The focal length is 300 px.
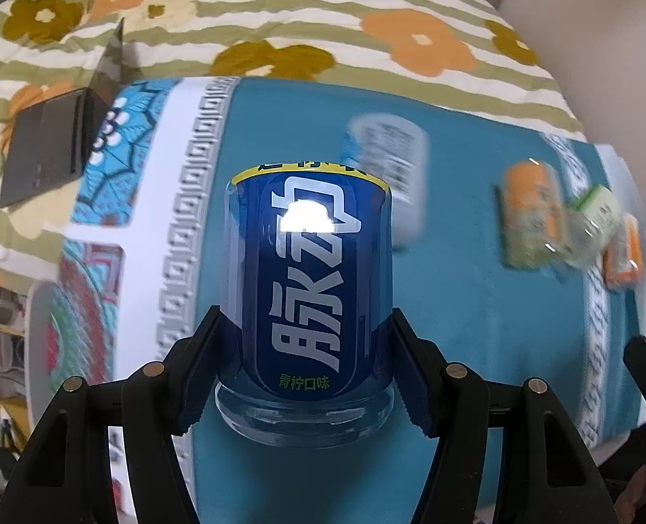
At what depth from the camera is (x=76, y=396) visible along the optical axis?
52mm

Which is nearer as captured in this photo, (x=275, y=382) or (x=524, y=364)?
(x=275, y=382)

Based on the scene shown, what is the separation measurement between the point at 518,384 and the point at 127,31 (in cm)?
96.3

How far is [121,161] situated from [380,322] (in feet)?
0.81

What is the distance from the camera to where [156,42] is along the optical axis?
44.9cm

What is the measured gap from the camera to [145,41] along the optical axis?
17.36 inches

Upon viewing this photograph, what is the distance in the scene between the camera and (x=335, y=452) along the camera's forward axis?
0.602ft

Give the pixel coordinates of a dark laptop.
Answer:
[54,144]

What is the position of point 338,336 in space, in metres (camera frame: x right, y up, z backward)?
(0.004, -0.020, -0.078)

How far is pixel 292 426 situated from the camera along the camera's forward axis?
78mm

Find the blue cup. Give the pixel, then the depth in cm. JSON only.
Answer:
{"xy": [306, 288], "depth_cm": 7.6}

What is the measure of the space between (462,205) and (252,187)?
0.21 metres

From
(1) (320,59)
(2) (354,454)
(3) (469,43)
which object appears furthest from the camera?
(3) (469,43)

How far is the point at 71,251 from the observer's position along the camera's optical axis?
7.07 inches

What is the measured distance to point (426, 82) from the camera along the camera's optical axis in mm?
498

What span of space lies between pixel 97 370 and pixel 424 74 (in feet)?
2.29

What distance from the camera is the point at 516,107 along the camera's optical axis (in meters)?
0.50

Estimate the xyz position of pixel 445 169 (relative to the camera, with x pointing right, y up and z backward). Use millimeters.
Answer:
(110, 80, -240)

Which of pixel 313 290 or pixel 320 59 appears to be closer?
pixel 313 290
